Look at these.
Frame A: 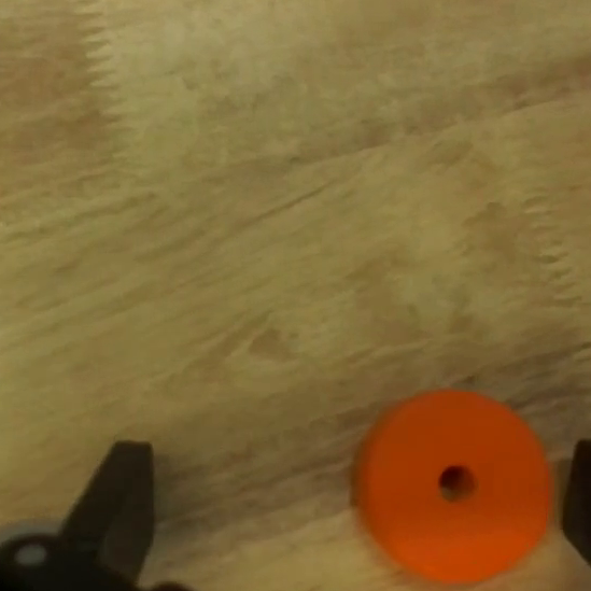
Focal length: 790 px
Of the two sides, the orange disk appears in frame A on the right.
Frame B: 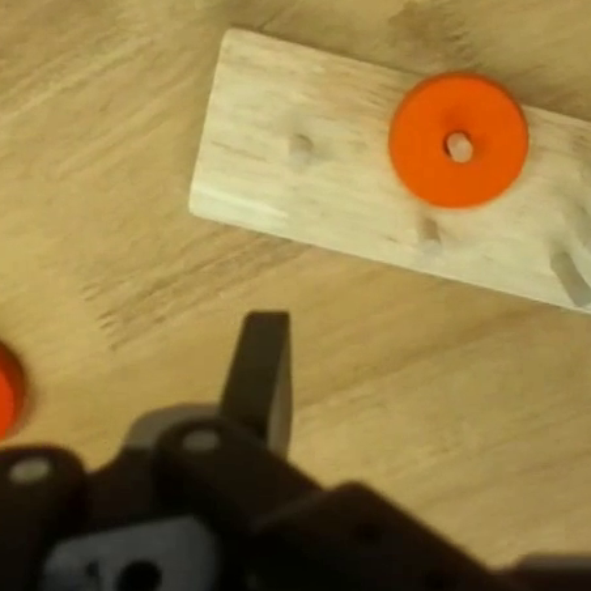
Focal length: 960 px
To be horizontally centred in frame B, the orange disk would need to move left.
